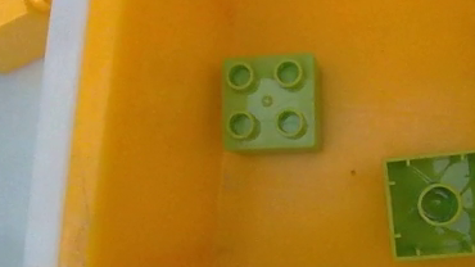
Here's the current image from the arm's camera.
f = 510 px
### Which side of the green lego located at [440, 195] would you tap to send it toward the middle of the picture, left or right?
Right.

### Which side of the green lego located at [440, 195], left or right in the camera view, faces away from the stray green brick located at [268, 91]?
Right.

